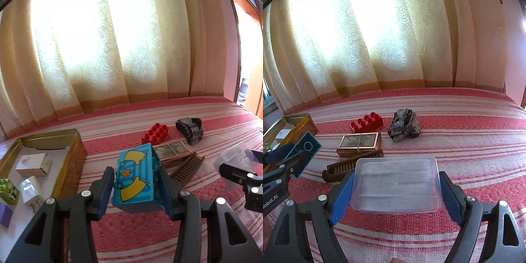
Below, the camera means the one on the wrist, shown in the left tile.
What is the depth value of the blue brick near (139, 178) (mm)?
100 mm

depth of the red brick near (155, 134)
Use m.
0.244 m

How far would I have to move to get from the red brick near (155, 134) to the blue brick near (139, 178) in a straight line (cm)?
15.4 cm

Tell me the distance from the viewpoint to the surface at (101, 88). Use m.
0.370 m

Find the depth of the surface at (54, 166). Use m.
0.198 m

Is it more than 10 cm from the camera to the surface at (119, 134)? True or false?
True

